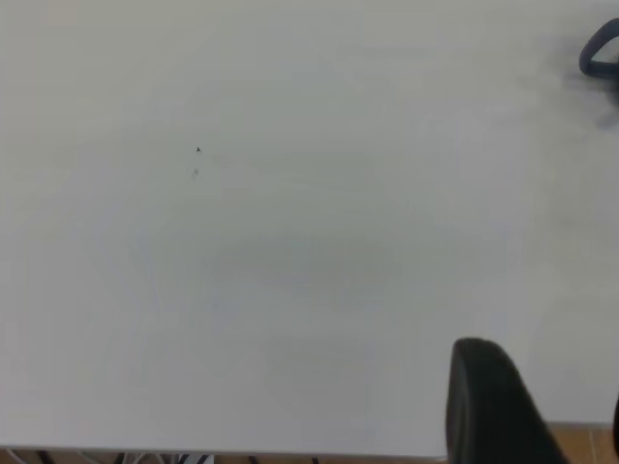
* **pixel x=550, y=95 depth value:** 58.3 cm.
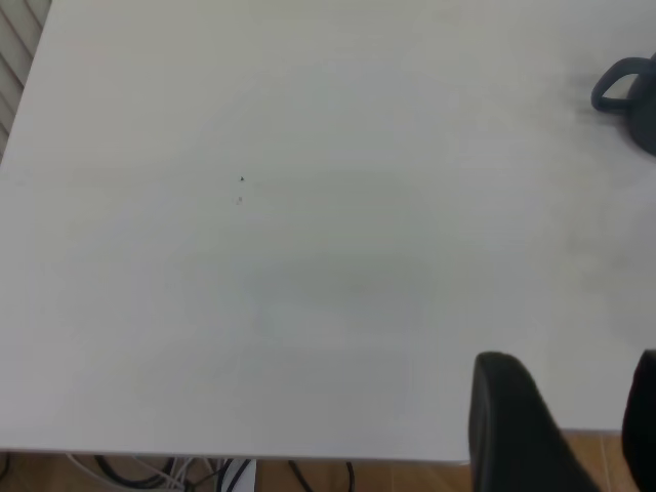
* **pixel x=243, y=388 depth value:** 47.8 cm.
